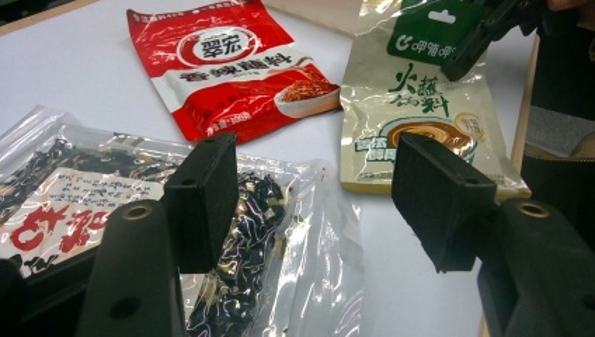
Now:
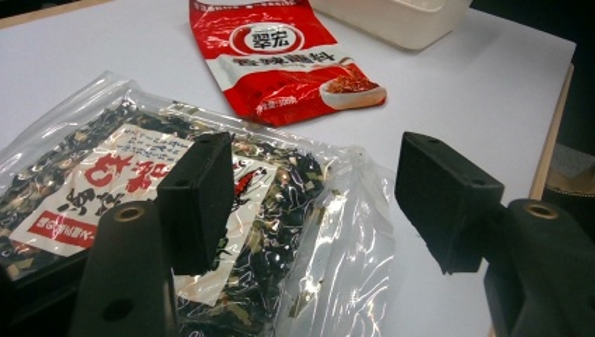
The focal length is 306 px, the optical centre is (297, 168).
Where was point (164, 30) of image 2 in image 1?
[104, 48]
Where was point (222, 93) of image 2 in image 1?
[170, 115]
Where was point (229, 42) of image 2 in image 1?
[176, 55]
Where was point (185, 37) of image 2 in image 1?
[128, 54]
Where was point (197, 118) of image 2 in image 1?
[142, 150]
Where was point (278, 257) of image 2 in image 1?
[238, 305]
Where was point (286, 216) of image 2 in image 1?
[245, 255]
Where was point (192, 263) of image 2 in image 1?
on the gripper
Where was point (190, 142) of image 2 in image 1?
[134, 180]
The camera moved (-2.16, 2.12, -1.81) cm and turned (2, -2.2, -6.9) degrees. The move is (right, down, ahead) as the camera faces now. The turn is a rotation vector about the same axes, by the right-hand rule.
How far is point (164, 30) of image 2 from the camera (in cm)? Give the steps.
In image 1: (104, 48)
Lens distortion: small
Without the rotation = (104, 48) rotated by (-2, 2.2, 6.9) degrees = (137, 42)
Parallax in x = 137 - 164 = -27 px
Pixels from centre = 137 - 297 = -160 px
Depth = (focal length * move right - pixels from centre * move ahead) / parallax = (306 * (-2.16) - (-160) * (-1.81)) / (-27) = (-660.96 - 289.6) / (-27) = -950.56 / (-27) = 35.2 cm
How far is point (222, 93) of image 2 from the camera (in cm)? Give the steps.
In image 1: (170, 115)
Lens distortion: small
Without the rotation = (170, 115) rotated by (-2, 2.2, 6.9) degrees = (191, 113)
Parallax in x = 191 - 222 = -31 px
Pixels from centre = 191 - 297 = -106 px
Depth = (focal length * move right - pixels from centre * move ahead) / parallax = (306 * (-2.16) - (-106) * (-1.81)) / (-31) = (-660.96 - 191.86) / (-31) = -852.82 / (-31) = 27.5 cm
